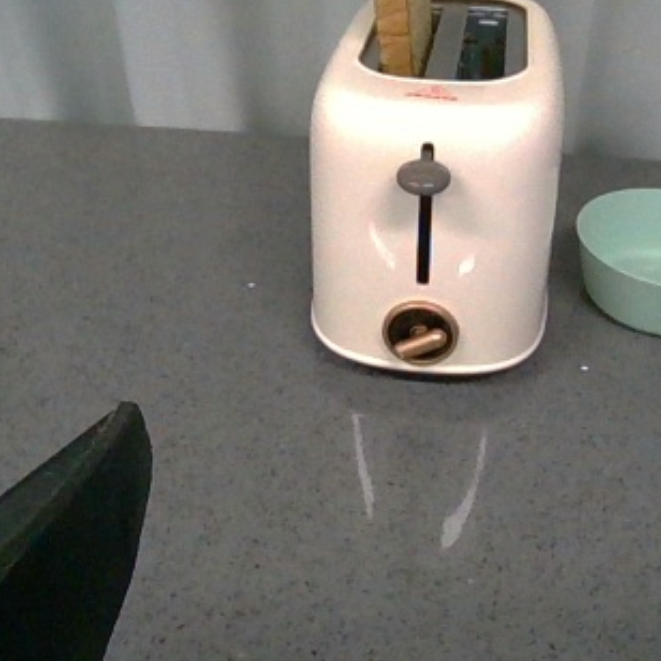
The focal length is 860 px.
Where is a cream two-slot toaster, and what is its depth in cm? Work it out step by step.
Location: (434, 166)
Endpoints: (312, 182), (556, 182)
Size in the image = 556 - 312 = 244 px
Real size ≈ 12.0 cm
Depth = focal length · real size / size in the image = 860 · 12.0 / 244 = 42.3 cm
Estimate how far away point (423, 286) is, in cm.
43.0
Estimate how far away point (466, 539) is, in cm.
38.9
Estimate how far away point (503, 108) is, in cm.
39.9
